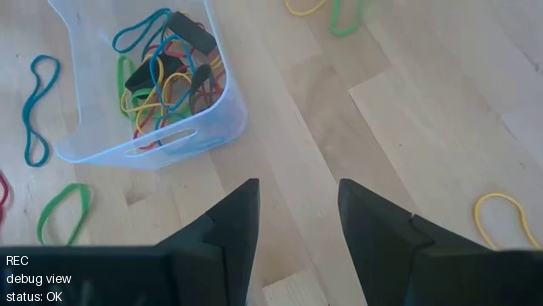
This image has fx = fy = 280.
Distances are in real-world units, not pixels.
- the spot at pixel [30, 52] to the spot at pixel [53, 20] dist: 0.048 meters
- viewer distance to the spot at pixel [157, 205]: 0.257 meters
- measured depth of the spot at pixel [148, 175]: 0.266 meters
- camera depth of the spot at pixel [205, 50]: 0.270 meters
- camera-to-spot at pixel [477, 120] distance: 0.226 meters
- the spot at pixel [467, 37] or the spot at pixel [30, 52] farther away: the spot at pixel [30, 52]
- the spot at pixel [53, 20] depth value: 0.347 meters
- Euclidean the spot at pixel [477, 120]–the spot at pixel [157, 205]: 0.289 meters
